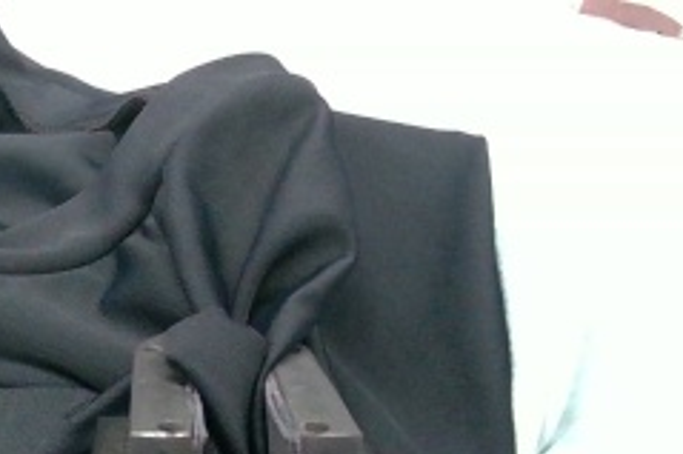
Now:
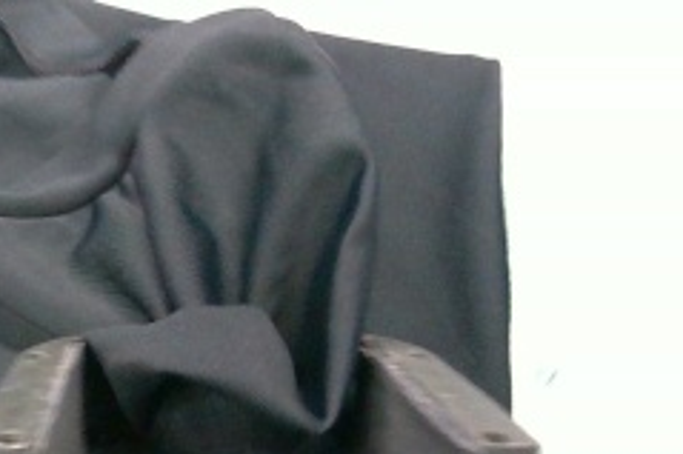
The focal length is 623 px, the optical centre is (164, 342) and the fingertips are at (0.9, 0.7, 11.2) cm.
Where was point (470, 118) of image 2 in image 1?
[461, 188]
